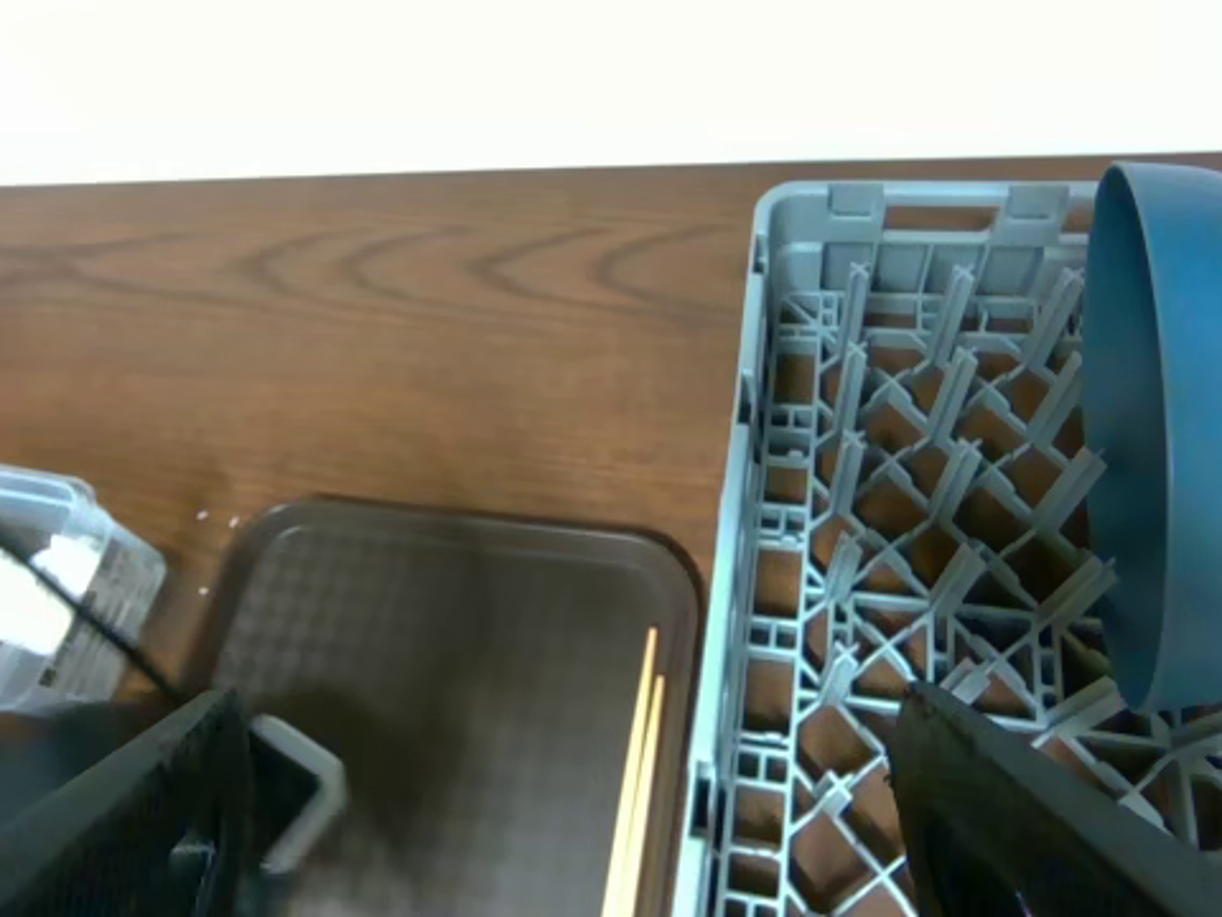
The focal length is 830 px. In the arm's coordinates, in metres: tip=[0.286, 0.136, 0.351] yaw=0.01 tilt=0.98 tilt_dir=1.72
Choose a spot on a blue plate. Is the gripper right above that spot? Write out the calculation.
Blue plate: at (1215, 357)
Going straight down, the gripper lands at: (726, 897)
Gap right in the picture ≈ 0.153 m
Gap up in the picture ≈ 0.118 m
Picture right, in the arm's axes = (cos(yaw), sin(yaw)) = (cos(0.01), sin(0.01)) = (1.000, 0.010)
Picture up, in the arm's axes = (-sin(yaw), cos(yaw)) = (-0.010, 1.000)
Move = gap right × picture right + gap up × picture up = 0.153 × (1.000, 0.010) + 0.118 × (-0.010, 1.000) = (0.152, 0.120) m
Goal = tip + move = (0.286, 0.136) + (0.152, 0.120) = (0.438, 0.256) m
Length of the move = √(0.152² + 0.120²) = 0.194 m
Lined up (within 0.02 m)? 0.194 ≥ 0.02, so no
